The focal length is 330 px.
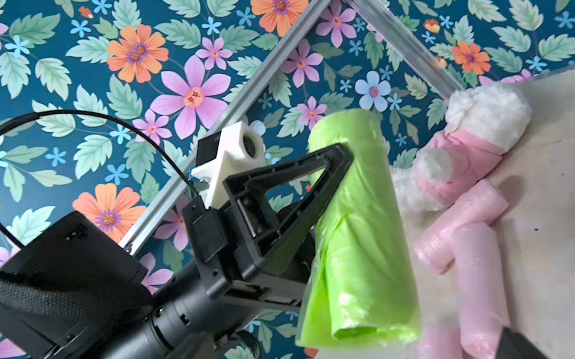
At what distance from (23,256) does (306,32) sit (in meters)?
0.590

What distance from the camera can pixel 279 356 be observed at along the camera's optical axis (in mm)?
700

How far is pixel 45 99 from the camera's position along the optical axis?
2.159ft

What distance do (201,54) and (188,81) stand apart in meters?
0.057

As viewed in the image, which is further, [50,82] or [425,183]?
[50,82]

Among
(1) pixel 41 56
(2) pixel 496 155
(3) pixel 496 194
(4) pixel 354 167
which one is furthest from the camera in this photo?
(1) pixel 41 56

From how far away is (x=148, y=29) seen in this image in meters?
0.669

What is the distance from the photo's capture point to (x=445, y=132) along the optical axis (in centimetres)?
47.0

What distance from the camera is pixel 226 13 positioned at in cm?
68.0

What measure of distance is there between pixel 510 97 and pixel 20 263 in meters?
0.505

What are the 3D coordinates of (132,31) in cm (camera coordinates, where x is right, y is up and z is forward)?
(-28.2, 26.1, 66.7)

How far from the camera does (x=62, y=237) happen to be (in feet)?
0.703

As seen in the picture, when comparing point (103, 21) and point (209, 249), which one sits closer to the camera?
point (209, 249)

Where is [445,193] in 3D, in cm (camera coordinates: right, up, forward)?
(23.3, -2.0, 44.7)

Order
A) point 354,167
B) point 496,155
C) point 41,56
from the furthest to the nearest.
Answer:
point 41,56
point 496,155
point 354,167

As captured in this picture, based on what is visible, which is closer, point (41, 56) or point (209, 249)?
point (209, 249)

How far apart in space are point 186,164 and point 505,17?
629 mm

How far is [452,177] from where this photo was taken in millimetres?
434

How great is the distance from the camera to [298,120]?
700 millimetres

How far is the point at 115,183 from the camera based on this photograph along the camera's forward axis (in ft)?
2.219

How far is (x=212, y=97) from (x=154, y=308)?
52.1 cm

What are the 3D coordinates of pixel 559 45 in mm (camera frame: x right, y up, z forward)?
(443, 205, 458)

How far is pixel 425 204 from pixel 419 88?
0.360 meters
